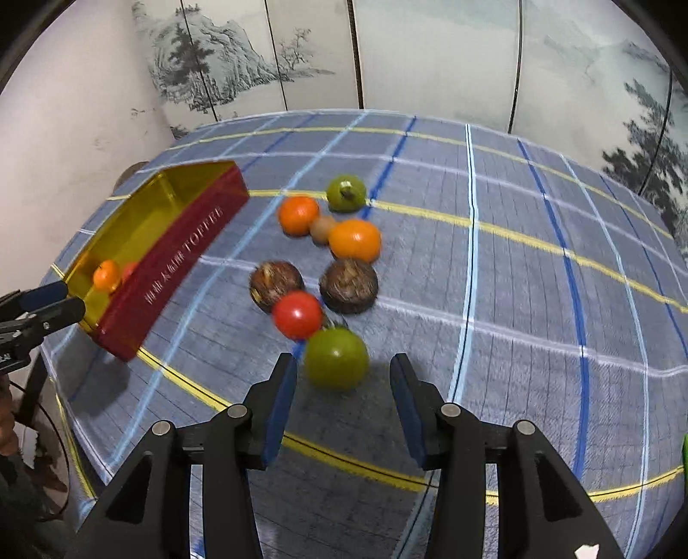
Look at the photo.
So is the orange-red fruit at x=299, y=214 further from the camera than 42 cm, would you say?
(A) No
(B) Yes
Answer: (A) No
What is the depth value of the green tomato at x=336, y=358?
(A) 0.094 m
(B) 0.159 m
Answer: (A) 0.094 m
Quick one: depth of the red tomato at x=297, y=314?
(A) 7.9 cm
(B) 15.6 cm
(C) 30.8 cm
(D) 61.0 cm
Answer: (B) 15.6 cm
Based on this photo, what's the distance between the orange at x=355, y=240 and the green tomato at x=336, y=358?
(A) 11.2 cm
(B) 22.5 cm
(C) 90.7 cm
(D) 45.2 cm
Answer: (A) 11.2 cm
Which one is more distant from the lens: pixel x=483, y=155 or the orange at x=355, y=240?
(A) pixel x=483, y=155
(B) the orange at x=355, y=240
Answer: (A) pixel x=483, y=155
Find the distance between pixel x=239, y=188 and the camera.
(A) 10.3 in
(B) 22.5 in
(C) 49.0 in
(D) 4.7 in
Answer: (A) 10.3 in
